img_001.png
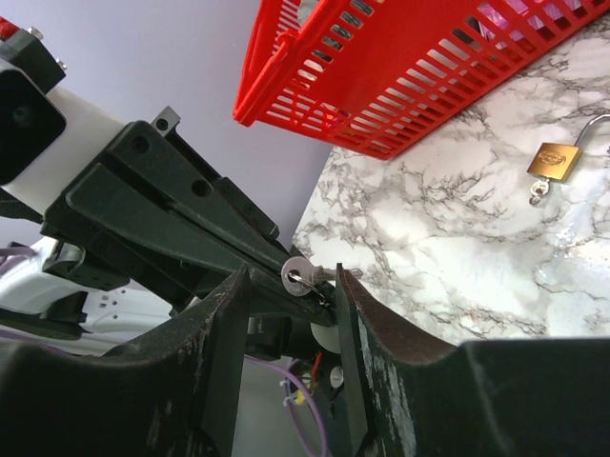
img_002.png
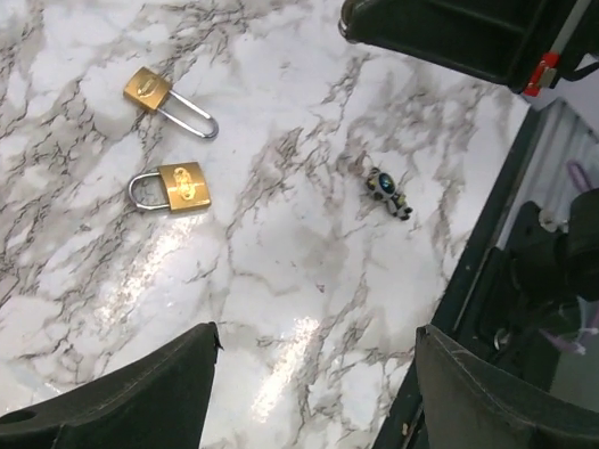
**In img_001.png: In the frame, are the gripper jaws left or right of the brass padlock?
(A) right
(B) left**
B

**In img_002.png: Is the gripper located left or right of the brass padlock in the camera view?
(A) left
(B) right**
B

